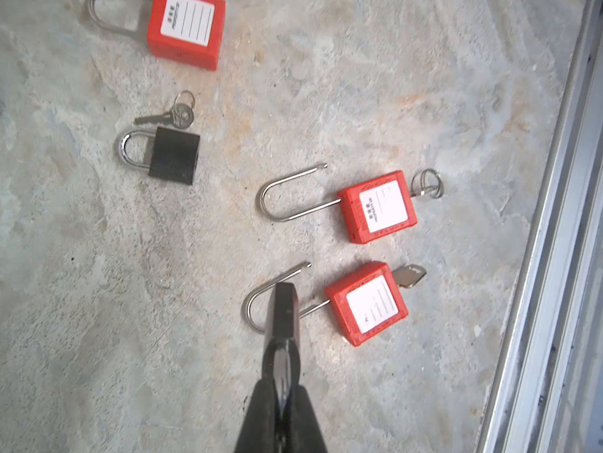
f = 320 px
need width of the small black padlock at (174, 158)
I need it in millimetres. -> 31
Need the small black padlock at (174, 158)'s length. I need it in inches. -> 2.1
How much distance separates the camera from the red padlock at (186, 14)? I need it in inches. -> 8.1
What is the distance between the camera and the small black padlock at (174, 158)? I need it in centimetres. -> 20.8
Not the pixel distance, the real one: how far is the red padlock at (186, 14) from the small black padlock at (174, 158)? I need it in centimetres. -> 8.8
